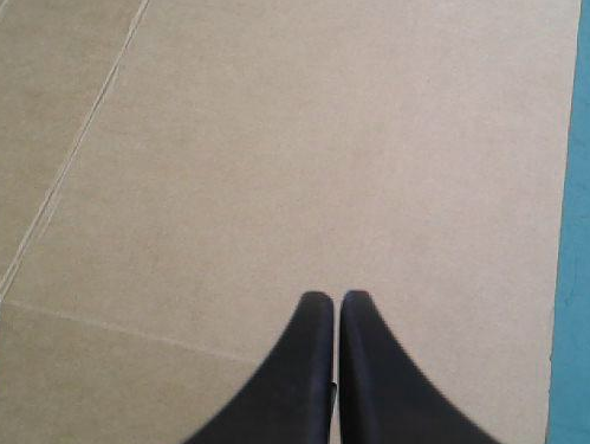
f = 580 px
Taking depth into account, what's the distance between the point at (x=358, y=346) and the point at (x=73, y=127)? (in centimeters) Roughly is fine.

31 centimeters.

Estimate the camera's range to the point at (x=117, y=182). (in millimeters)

342 millimeters.

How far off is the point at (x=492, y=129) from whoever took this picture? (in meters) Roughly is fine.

0.34 meters.

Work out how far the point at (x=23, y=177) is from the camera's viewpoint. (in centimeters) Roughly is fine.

35 centimeters.

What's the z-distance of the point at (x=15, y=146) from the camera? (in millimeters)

357 millimeters.

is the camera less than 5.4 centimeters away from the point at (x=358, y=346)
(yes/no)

No.

